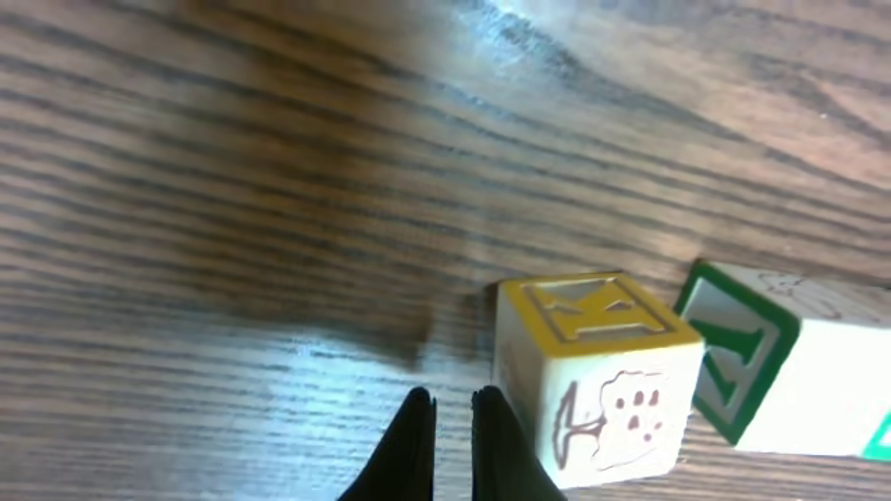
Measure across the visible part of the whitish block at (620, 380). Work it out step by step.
Actual span ≈ 4.2 cm
Endpoints: (492, 380), (695, 380)
Span in pixels = 695 − 492 = 203 px
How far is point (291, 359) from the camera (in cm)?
9.9
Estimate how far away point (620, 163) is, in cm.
9.4
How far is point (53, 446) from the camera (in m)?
0.098
